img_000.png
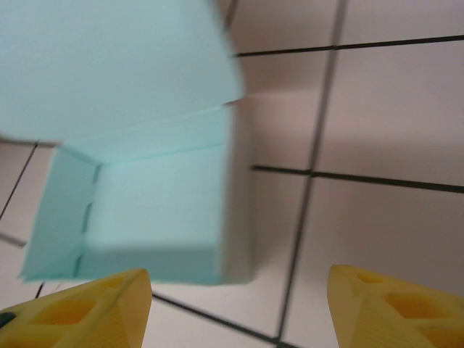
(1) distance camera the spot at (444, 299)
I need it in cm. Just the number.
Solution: 6.7
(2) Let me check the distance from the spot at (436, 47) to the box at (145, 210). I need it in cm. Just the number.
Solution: 22.9
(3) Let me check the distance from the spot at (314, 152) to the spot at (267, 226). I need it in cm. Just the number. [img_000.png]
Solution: 5.7
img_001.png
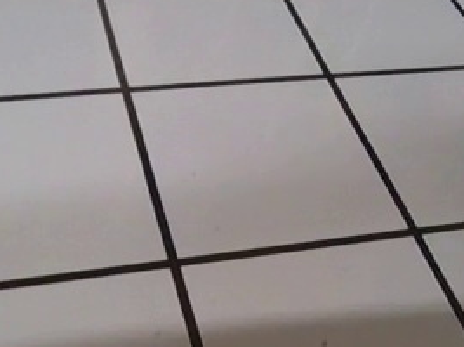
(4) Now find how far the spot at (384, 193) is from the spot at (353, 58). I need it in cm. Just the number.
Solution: 9.4
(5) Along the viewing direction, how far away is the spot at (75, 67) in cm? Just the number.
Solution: 32.4
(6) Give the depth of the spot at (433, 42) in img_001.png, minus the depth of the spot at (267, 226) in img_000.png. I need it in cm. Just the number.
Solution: 19.9
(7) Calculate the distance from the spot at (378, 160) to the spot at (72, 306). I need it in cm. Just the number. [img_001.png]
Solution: 15.0
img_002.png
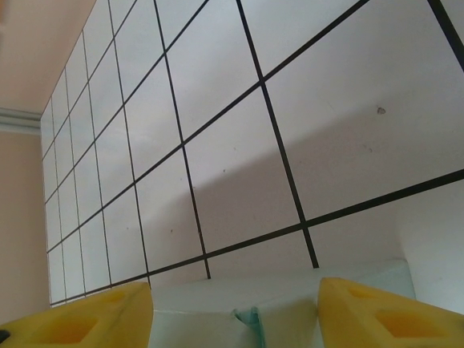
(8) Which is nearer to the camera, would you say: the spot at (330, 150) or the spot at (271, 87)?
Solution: spot at (330, 150)
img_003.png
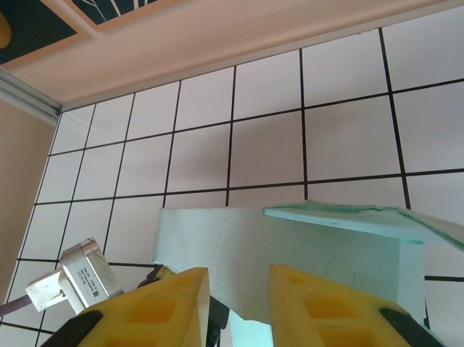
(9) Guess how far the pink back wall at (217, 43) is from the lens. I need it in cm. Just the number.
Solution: 44.6
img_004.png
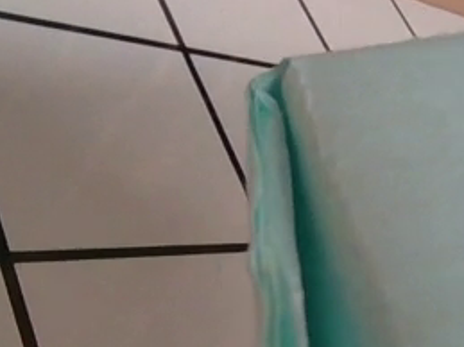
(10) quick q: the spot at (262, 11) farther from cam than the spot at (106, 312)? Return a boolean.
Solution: true
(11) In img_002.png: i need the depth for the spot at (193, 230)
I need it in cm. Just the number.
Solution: 26.7
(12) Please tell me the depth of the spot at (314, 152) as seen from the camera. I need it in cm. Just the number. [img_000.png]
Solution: 18.7
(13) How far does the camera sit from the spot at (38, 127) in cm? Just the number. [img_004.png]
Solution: 24.2
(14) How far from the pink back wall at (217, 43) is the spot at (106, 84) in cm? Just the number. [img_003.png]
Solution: 25.0
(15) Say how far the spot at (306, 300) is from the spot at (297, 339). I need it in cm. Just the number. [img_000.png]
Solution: 2.1
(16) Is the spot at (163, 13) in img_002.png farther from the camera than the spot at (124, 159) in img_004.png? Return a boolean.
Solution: true
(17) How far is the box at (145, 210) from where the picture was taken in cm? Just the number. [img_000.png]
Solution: 22.3
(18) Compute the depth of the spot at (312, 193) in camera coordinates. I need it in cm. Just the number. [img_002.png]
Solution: 18.4
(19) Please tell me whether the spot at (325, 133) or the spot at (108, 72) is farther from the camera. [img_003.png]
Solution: spot at (108, 72)
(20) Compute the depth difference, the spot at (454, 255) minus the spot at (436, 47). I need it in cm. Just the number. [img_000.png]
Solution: -4.0
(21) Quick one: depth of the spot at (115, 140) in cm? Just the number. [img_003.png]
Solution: 49.9
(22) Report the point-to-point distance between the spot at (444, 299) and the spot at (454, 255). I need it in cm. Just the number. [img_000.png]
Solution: 9.5
